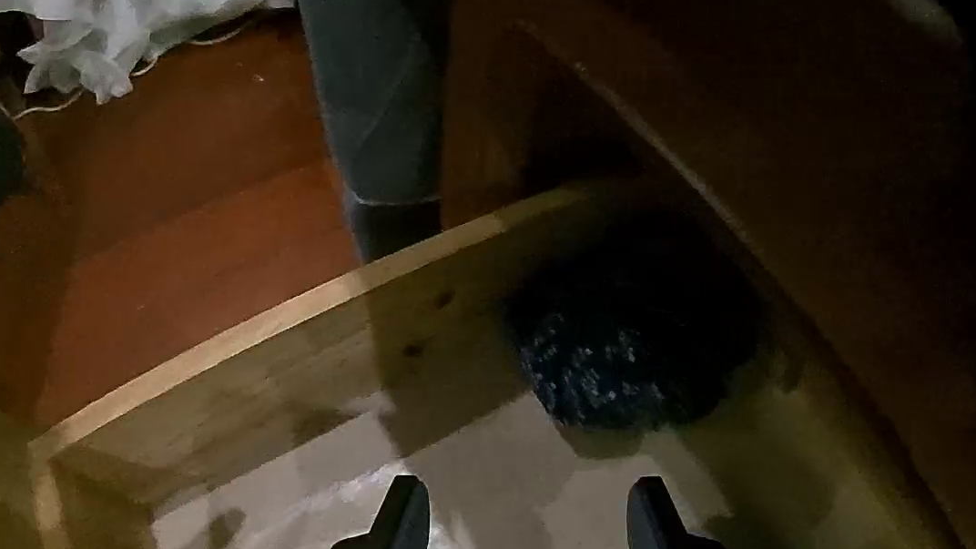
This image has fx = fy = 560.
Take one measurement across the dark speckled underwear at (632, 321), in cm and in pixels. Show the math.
True size ≈ 8.4 cm
Endpoints: (589, 243), (690, 423)
Size in pixels = √((690 - 589)² + (423 - 243)²) = 206 px
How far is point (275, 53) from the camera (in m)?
0.736
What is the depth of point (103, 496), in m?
0.150
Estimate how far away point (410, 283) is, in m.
0.180
